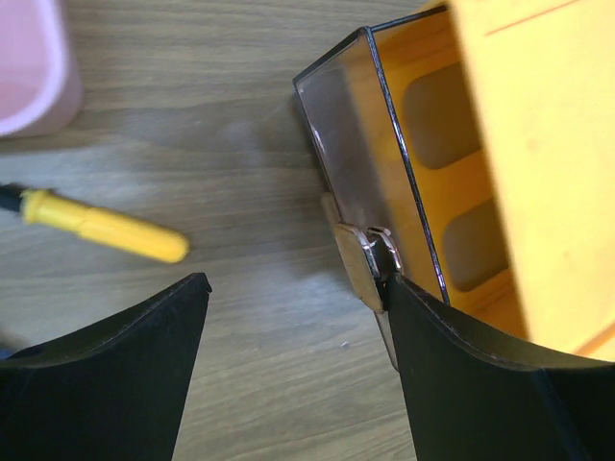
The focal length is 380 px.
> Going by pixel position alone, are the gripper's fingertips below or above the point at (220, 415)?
In the picture, the gripper's fingertips are above the point at (220, 415).
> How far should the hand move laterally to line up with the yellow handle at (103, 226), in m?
Something like 0.105 m to the left.
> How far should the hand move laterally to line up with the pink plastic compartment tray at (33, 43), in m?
Something like 0.133 m to the left.
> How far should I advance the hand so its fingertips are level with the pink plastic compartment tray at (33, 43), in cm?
Roughly 11.4 cm.
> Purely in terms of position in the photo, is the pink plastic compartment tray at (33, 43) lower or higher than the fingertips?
In the photo, the pink plastic compartment tray at (33, 43) appears higher than the fingertips.
